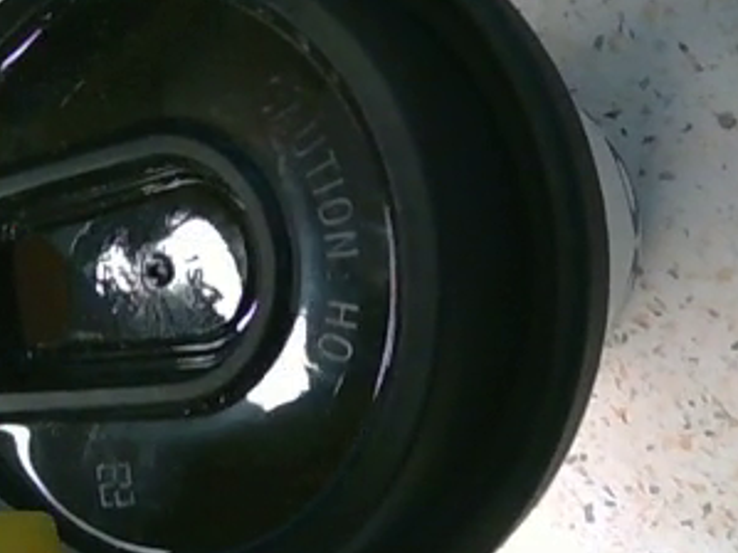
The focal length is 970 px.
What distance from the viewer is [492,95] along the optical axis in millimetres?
102

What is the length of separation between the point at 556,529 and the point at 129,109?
0.465ft

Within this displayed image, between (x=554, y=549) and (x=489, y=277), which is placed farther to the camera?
(x=554, y=549)

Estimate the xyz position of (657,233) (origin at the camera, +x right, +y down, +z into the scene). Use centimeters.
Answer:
(5.9, -0.9, 19.6)

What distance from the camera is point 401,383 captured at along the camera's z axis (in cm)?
9.4

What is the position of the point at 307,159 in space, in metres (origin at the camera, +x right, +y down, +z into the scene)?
(-0.006, -0.012, 0.098)

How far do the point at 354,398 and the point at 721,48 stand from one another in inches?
5.08

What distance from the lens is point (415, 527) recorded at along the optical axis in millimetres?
104

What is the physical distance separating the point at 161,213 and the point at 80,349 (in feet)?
0.069

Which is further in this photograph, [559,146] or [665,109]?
[665,109]

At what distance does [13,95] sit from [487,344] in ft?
0.213

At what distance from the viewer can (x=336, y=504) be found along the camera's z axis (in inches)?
3.86

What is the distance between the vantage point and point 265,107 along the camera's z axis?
0.101 meters

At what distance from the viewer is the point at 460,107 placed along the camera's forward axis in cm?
9.9

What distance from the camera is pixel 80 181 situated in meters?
0.111

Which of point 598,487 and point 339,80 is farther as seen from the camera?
point 598,487

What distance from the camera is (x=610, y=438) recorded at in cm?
20.4

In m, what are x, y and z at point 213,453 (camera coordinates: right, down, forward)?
(-0.017, 0.019, 0.106)

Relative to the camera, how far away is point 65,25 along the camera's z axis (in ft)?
0.368

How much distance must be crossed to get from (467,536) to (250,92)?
0.172ft
